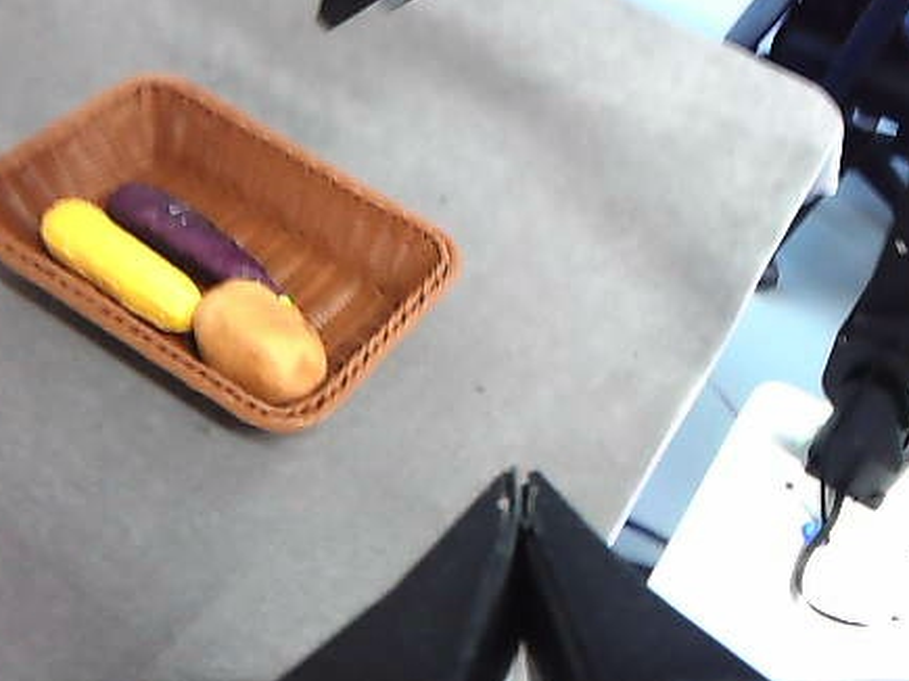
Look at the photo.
> In standard pixel coordinates, does the brown potato have a smaller x-coordinate than the yellow corn cob?
no
> For a close-range photo scan at the same distance, which of the brown potato or the basket near x=358, y=260 would take fewer shots to cover completely?
the brown potato
> Moving the center of a region of interest from the brown potato over to the yellow corn cob, is the horizontal move to the left or right?
left
> If the photo were rotated a quarter turn counterclockwise, would the eggplant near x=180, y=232 end up nearer the bottom or top?
bottom
> If the basket near x=358, y=260 were used as a stand-in for the size of the yellow corn cob, would that underestimate or overestimate the size of the yellow corn cob?
overestimate
